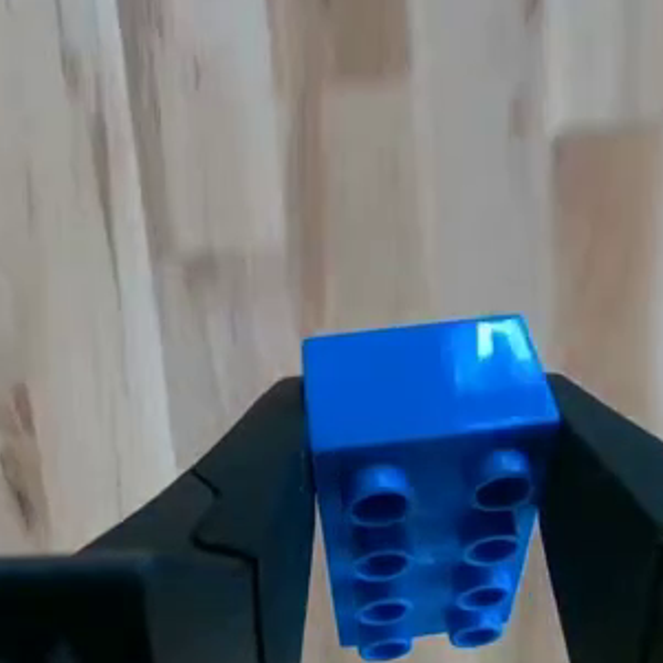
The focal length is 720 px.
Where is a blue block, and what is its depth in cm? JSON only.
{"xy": [430, 404], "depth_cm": 8.8}
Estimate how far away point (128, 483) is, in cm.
24.0
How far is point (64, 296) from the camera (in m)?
0.228
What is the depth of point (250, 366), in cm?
23.8
